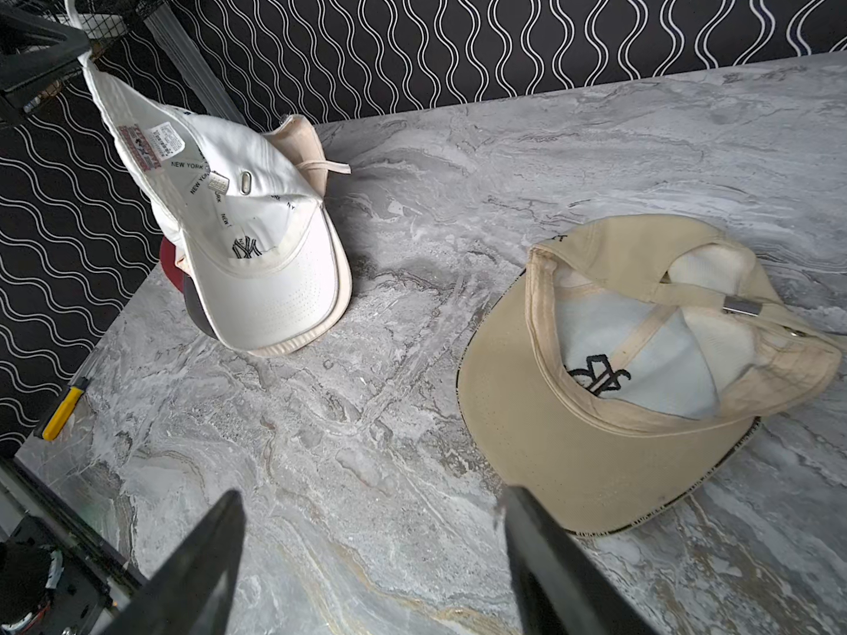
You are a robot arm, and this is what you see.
How far must I push the gripper forward so the fingertips line up with the beige cap at 633,356?
=> Around 22.2 cm
How far forward along the tool axis does the small metal buckle at 735,304 sit relative to the gripper's fingertips?
=> Around 20.2 cm
Which way is the small metal buckle at 735,304, left or right of the gripper jaws?
=> Right
